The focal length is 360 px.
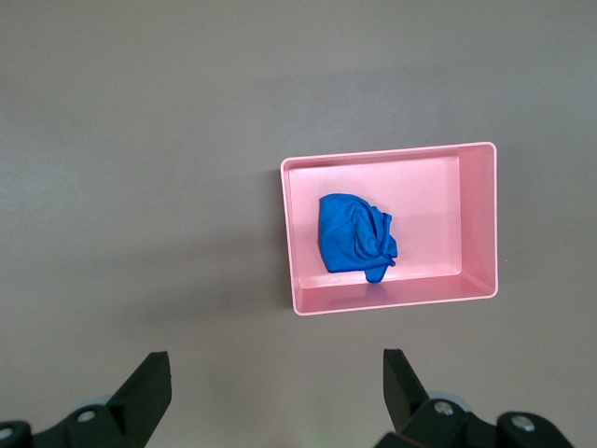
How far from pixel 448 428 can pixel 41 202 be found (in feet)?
2.344

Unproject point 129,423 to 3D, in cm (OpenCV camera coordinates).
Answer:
(-5.5, 6.4, 11.6)

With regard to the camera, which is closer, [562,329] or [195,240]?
[195,240]

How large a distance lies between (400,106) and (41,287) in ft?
2.295

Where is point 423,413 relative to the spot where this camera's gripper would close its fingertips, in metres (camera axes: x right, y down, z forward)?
(0.047, -0.005, -0.059)

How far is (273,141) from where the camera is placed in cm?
60.8

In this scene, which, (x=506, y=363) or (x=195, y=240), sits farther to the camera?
(x=506, y=363)

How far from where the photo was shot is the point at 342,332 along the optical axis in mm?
660

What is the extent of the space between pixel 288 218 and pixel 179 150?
221 millimetres

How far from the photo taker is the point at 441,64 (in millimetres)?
596

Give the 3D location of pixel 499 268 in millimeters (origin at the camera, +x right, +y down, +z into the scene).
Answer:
(359, 77, 648)

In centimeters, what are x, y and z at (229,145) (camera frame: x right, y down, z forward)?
(-12.1, -13.5, 60.7)

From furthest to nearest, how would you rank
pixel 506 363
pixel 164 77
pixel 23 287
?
pixel 506 363 > pixel 23 287 > pixel 164 77

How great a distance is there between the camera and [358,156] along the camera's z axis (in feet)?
1.805

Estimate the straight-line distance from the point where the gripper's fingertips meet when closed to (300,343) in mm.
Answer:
521

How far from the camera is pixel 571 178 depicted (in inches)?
24.74

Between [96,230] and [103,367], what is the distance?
256mm

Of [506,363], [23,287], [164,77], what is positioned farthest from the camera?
[506,363]

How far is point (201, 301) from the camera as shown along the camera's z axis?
2.113ft

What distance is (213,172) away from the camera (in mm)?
613

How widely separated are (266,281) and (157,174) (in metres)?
0.263

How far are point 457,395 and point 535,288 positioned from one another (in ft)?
0.811

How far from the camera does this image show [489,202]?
555mm

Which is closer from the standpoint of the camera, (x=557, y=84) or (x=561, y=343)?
(x=557, y=84)

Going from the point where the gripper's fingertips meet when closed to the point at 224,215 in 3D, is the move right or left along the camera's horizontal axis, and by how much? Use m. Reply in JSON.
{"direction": "left", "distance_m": 0.121}

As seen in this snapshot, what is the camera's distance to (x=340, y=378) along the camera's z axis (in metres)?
0.672

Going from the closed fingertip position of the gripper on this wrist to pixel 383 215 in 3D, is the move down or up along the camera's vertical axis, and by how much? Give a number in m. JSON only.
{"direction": "up", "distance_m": 0.077}
